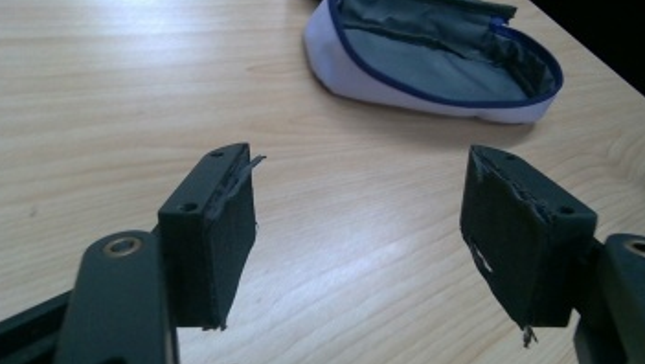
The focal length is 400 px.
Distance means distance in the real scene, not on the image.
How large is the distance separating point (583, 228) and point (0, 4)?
1.107 ft

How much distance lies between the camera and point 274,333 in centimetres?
18.4

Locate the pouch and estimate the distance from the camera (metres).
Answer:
[432, 57], 0.363 metres

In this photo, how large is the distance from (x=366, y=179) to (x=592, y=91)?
13.90 inches

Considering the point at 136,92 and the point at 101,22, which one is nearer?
the point at 136,92

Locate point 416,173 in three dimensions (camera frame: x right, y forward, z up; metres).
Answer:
(0.065, 0.275, 0.006)

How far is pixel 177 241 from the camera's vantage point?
0.252 ft

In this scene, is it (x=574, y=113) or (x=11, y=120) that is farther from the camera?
(x=574, y=113)

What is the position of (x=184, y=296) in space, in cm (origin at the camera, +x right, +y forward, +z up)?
(-2.8, 8.1, -2.3)

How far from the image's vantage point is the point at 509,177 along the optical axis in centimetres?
8.8

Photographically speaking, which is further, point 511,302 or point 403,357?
point 403,357

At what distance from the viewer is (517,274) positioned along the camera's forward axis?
0.272ft

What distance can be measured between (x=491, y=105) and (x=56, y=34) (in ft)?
0.976

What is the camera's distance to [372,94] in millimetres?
281

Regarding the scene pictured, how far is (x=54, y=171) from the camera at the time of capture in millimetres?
200

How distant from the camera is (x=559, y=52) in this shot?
1.593ft

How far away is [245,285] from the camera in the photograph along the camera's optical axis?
193mm

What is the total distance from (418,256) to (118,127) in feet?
0.611
